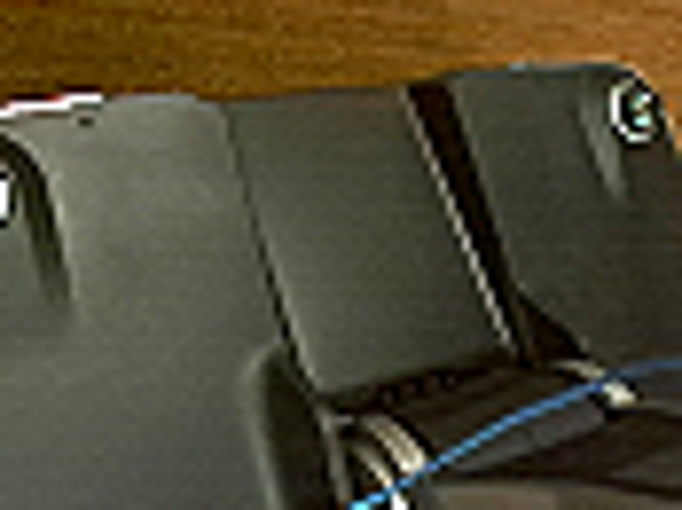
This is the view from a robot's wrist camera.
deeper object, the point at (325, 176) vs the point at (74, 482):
point at (325, 176)
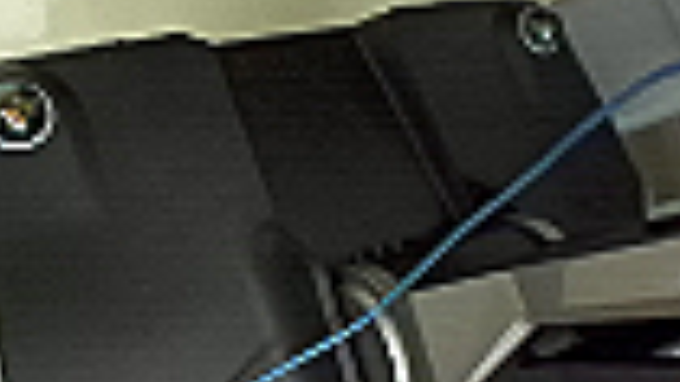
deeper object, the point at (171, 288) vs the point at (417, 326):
point at (171, 288)
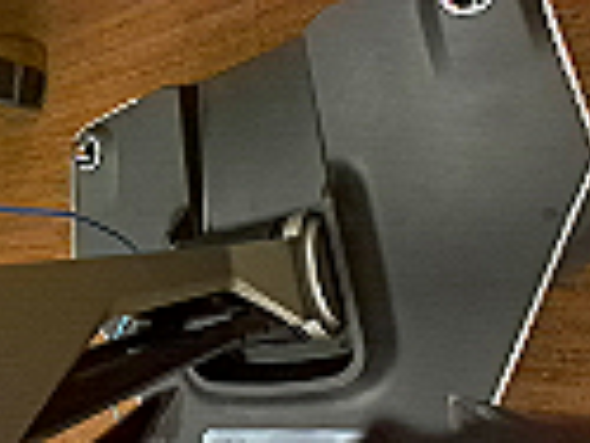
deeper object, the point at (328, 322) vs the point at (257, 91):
point at (257, 91)
